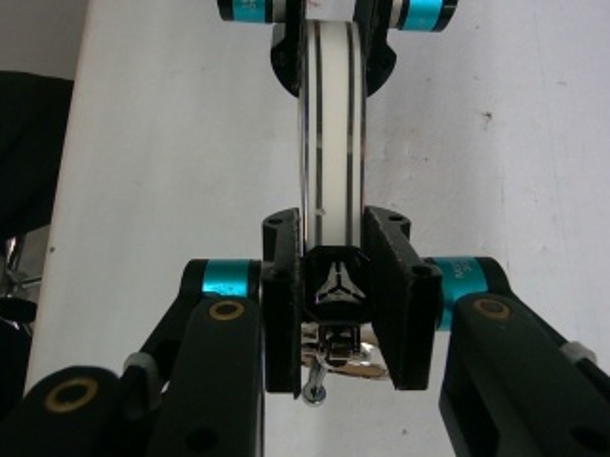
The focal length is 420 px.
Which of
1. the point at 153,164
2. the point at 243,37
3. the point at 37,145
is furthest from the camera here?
the point at 37,145

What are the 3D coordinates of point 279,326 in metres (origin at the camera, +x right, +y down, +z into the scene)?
(-0.005, 0.018, 0.076)

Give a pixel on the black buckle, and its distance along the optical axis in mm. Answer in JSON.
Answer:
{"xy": [334, 284], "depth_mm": 88}

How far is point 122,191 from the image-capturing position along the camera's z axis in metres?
0.24

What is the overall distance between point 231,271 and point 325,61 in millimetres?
60

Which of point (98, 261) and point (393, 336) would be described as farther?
point (98, 261)

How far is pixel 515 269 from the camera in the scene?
0.799ft

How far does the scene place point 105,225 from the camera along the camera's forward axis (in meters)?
0.23

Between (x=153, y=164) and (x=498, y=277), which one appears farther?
(x=153, y=164)

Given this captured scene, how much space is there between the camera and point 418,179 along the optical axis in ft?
0.83

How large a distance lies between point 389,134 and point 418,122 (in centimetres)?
2.0

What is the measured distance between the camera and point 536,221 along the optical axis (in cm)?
25.1

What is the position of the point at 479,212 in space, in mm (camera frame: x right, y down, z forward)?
(104, -10, 250)

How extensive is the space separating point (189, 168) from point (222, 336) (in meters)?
0.20

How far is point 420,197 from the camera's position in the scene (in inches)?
9.83

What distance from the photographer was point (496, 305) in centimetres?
7.0

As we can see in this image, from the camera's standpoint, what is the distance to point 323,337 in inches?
3.61

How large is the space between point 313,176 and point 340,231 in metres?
0.01
